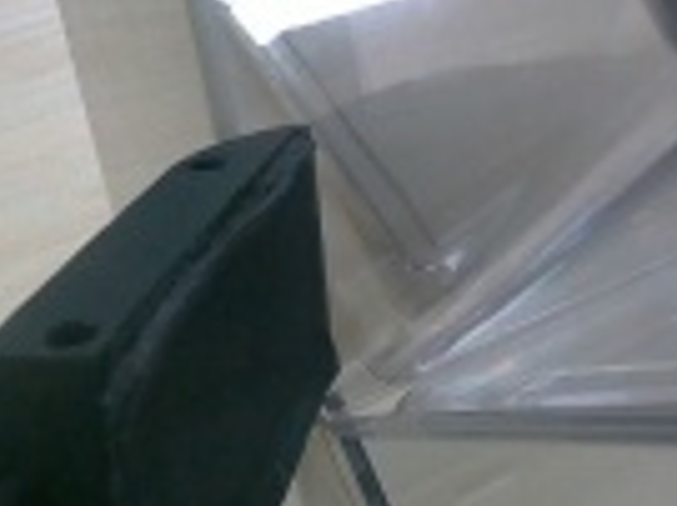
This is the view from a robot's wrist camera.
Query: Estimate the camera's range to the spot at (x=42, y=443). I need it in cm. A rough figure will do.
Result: Maybe 7 cm.
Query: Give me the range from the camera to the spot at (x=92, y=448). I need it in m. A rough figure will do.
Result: 0.07 m, roughly.
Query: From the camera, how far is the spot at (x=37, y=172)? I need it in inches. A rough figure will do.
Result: Estimated at 13 in.
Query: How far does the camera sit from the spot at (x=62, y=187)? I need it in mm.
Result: Roughly 324 mm from the viewpoint.
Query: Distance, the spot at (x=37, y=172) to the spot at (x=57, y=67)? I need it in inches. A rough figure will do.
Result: Close to 2 in.
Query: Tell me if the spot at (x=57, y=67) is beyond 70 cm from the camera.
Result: no
